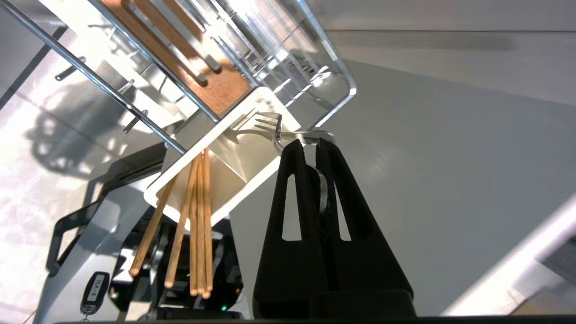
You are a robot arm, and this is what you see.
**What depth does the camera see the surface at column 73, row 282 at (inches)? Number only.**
26.2

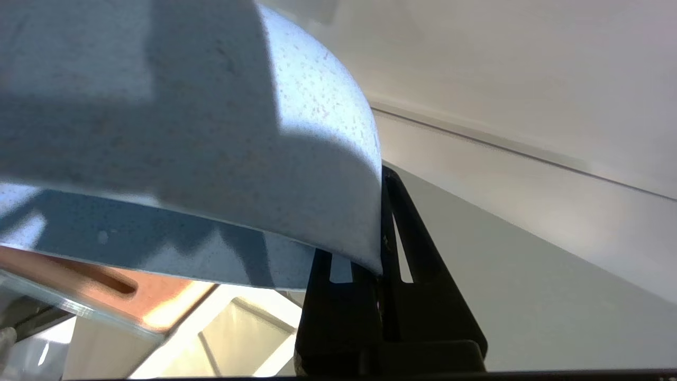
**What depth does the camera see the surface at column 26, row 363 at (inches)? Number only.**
18.6

